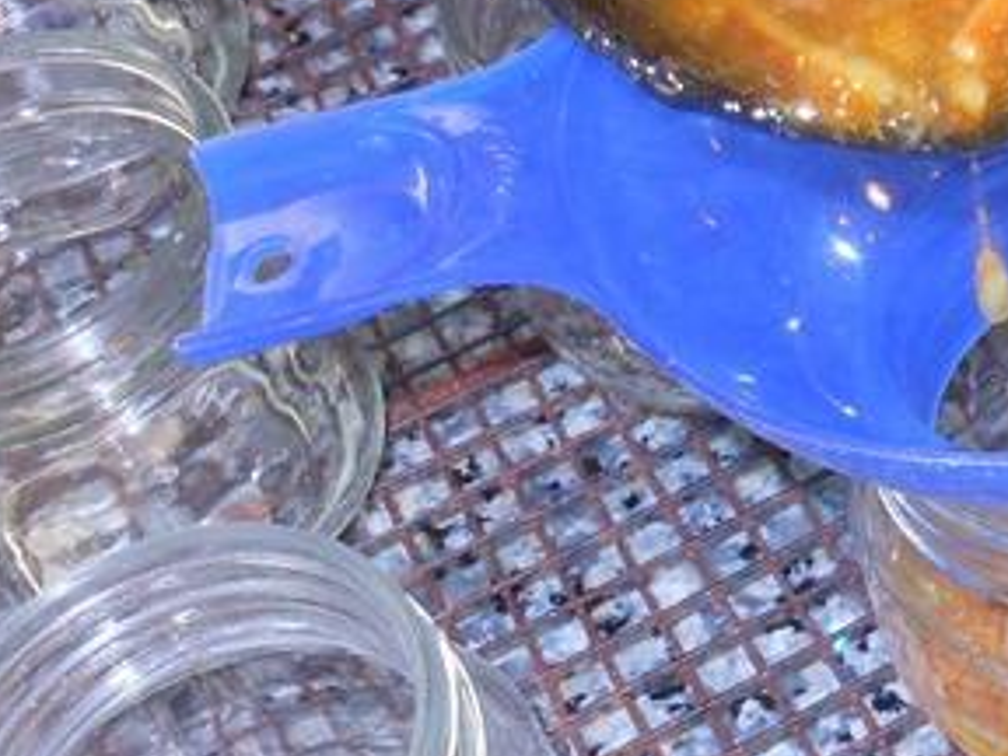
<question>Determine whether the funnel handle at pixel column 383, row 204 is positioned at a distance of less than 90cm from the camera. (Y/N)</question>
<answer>Y</answer>
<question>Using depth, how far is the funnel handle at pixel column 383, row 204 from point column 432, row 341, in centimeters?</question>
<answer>11.7cm or so.</answer>
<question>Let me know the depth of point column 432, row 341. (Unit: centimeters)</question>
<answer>Maybe 67.4cm.</answer>
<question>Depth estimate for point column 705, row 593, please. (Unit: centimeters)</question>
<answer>63.4cm or so.</answer>
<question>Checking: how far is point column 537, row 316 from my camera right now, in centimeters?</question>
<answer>Roughly 66.1cm from the viewpoint.</answer>
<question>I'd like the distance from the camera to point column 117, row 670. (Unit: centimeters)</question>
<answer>It's about 59.2cm away.</answer>
